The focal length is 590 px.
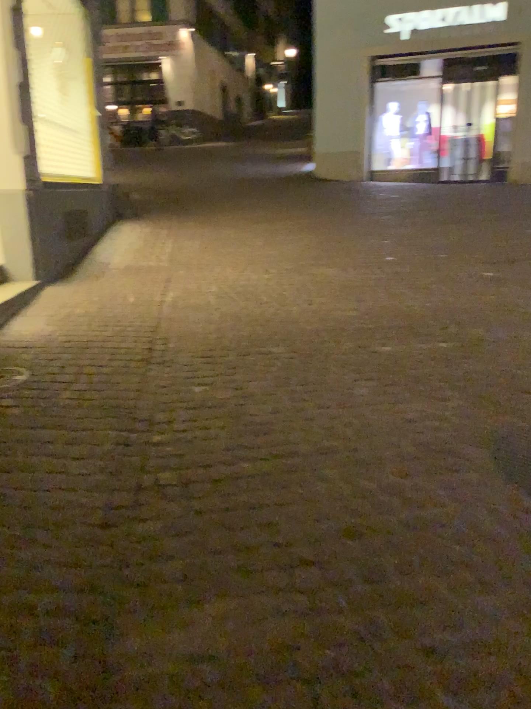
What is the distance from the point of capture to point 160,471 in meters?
2.44

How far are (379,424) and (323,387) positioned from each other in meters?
0.47

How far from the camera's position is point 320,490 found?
2285 mm

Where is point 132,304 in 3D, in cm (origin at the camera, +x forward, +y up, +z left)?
(455, 33, 102)

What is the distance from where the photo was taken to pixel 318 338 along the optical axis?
386 centimetres

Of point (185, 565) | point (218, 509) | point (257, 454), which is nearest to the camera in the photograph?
point (185, 565)

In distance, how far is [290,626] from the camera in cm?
167

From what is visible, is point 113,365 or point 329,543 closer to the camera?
point 329,543

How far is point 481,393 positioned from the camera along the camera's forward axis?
10.0 feet

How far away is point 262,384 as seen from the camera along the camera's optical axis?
321cm

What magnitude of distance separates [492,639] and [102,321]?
327 cm

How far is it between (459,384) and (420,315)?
3.81 ft

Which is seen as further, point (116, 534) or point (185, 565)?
point (116, 534)

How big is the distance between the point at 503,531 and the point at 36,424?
2052 mm

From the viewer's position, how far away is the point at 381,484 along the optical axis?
2.31m

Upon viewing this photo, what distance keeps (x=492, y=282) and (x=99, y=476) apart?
3847 millimetres

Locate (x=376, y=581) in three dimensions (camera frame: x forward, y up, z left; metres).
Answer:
(1.83, -0.73, -0.35)

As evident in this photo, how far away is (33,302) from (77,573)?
10.3 feet

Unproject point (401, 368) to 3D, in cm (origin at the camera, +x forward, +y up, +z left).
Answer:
(337, -12, -79)

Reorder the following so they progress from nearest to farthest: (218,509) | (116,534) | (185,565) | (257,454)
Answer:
1. (185,565)
2. (116,534)
3. (218,509)
4. (257,454)

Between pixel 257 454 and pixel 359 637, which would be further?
pixel 257 454

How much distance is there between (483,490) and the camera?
89.1 inches

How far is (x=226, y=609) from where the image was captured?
68.2 inches
